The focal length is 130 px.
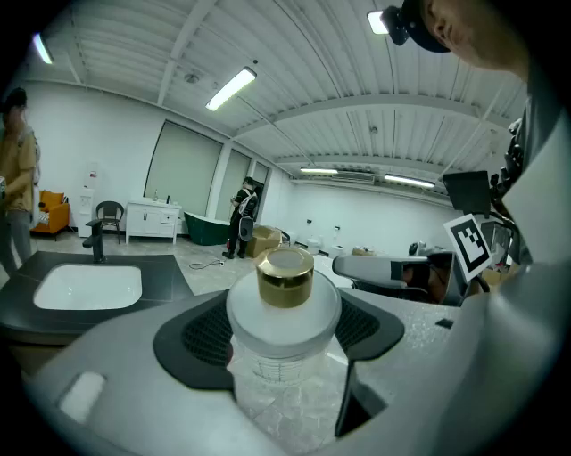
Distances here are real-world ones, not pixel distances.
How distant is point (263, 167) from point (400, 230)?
503.7cm

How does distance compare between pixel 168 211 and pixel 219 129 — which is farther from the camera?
pixel 219 129

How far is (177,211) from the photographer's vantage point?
228.9 centimetres

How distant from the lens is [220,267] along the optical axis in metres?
2.135

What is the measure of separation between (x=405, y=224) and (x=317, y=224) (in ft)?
10.049

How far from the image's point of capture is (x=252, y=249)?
2.995 m

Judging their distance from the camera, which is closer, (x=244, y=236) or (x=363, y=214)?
(x=244, y=236)

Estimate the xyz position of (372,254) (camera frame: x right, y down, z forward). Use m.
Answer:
(2.541, 0.834, 3.472)

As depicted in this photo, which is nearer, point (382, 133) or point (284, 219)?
point (382, 133)

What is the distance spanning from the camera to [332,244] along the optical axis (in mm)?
4749

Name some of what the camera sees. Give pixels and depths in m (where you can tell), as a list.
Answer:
- bottle [284,298]
- sink counter [165,272]: 0.485 m

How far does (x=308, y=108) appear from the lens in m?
1.732

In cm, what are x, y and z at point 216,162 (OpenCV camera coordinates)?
(-184.6, -171.2, 323.6)

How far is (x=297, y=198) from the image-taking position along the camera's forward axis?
18.578ft

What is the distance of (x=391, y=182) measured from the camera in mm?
3618

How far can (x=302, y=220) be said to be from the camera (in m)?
5.494

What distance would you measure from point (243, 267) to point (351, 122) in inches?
127.74

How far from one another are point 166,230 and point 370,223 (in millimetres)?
5529
